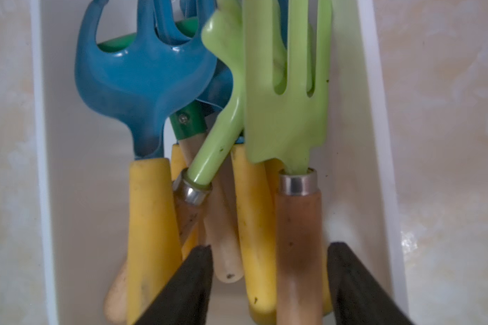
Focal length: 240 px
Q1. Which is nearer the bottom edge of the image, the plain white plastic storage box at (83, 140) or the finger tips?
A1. The finger tips

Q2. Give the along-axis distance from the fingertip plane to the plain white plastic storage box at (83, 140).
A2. 55mm

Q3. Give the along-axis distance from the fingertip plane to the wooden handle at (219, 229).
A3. 36mm

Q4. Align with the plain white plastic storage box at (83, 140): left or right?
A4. Left

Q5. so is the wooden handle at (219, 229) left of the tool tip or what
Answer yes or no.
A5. Yes

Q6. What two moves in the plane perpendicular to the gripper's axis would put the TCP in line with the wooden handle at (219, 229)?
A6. Left 29mm; down 23mm

